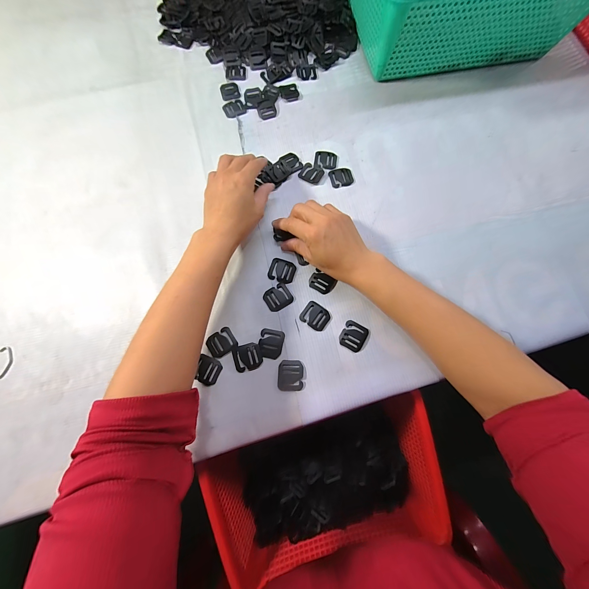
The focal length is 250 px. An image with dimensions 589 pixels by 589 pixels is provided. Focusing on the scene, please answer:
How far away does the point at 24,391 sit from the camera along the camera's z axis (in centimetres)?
30.0

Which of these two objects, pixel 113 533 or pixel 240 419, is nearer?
pixel 113 533

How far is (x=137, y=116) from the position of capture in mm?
418

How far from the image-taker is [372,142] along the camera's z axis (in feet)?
1.317

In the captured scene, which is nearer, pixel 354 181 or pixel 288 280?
pixel 288 280

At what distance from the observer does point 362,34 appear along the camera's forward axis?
439 millimetres

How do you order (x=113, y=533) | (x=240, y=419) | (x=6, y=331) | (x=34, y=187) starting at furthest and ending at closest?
(x=34, y=187)
(x=6, y=331)
(x=240, y=419)
(x=113, y=533)

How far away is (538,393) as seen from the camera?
222mm

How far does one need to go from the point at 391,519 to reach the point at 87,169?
710 millimetres

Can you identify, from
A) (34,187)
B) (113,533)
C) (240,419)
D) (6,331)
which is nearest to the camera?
(113,533)

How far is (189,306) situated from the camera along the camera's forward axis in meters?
0.248

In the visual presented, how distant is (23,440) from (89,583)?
0.255 metres

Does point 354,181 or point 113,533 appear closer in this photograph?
point 113,533

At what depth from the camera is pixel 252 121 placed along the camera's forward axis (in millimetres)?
414

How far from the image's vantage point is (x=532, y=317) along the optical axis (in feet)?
1.074

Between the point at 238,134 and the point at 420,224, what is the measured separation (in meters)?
0.321

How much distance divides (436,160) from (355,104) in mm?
165

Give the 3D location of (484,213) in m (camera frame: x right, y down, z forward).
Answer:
(0.283, -0.121, 0.372)

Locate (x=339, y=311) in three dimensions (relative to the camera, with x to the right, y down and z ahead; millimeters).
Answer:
(60, 23, 331)

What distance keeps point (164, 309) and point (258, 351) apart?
0.122 metres

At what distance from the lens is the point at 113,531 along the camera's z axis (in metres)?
0.148

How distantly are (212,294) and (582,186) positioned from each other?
21.93 inches

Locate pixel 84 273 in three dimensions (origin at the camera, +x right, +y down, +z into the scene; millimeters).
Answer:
(-286, -29, 341)
